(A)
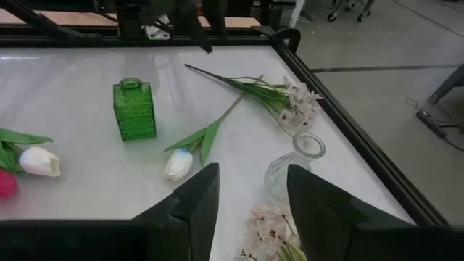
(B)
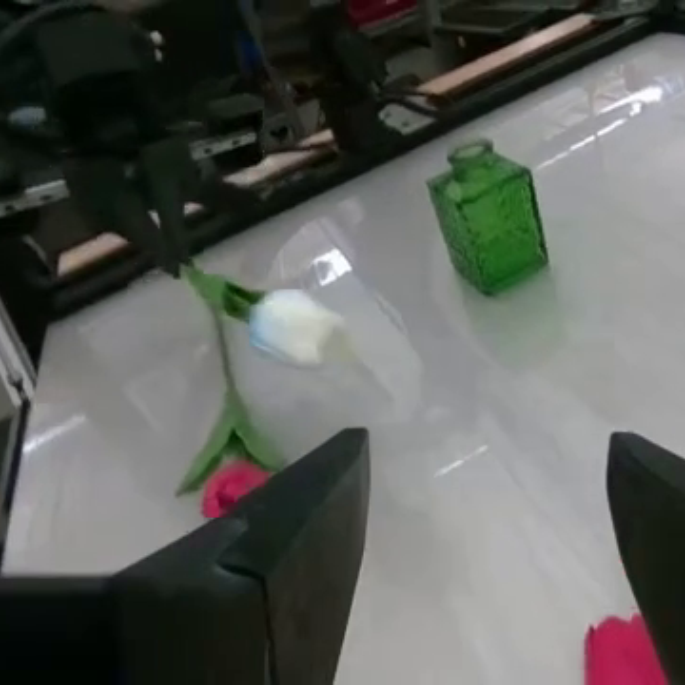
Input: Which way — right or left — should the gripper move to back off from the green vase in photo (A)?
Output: right
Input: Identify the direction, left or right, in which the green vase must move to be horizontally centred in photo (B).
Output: left
